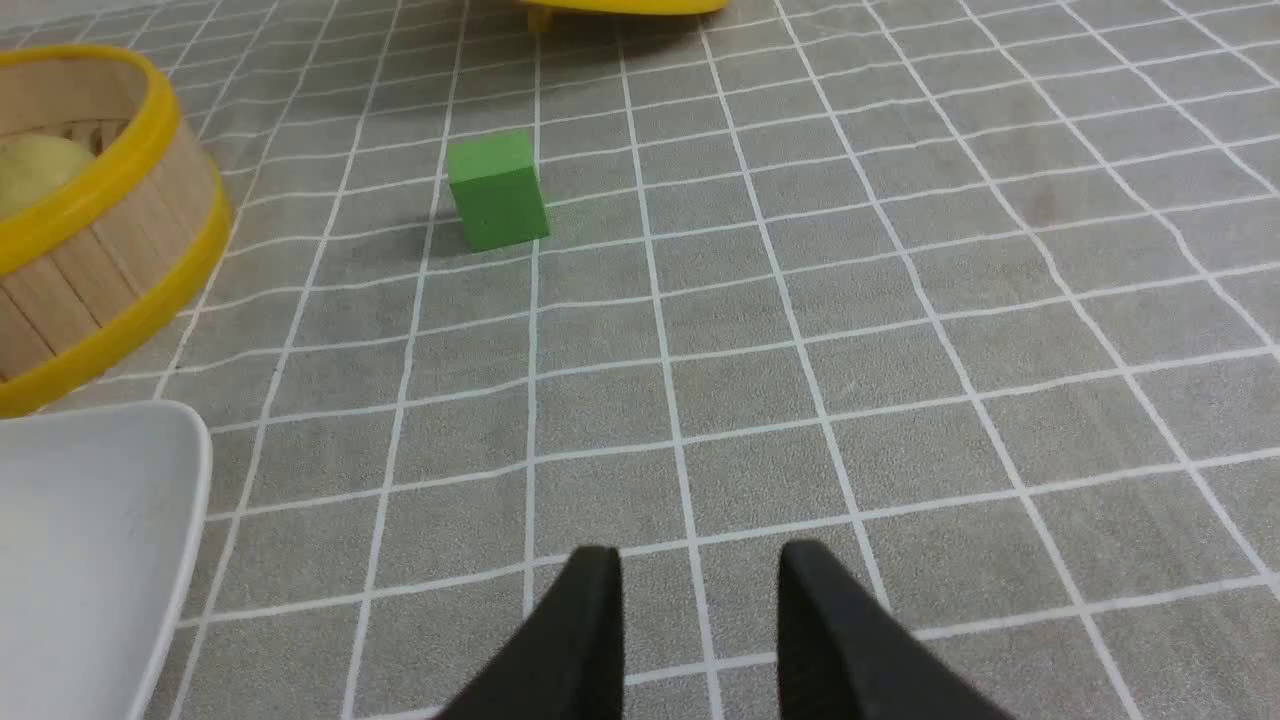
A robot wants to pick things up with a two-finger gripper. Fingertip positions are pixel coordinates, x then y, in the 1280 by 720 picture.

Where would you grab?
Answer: [[440, 221], [567, 194]]

